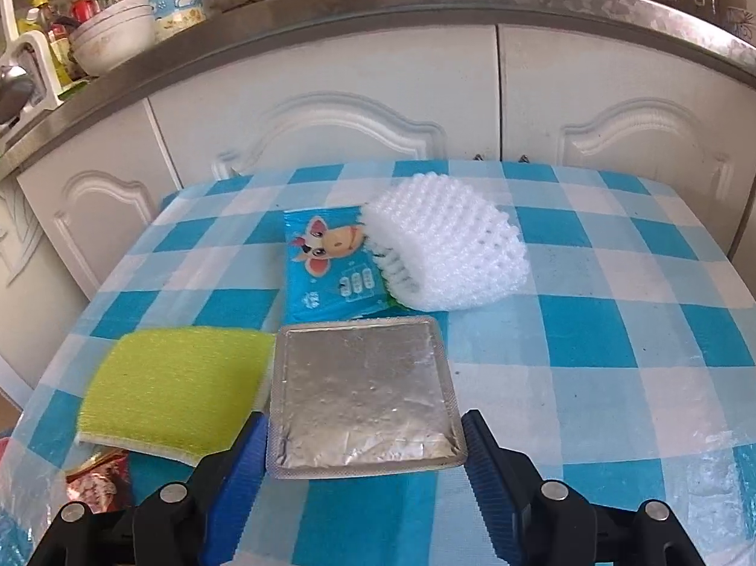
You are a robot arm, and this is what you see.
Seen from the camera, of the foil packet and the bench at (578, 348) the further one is the bench.
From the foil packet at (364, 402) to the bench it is 0.137 m.
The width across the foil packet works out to 0.062 m.
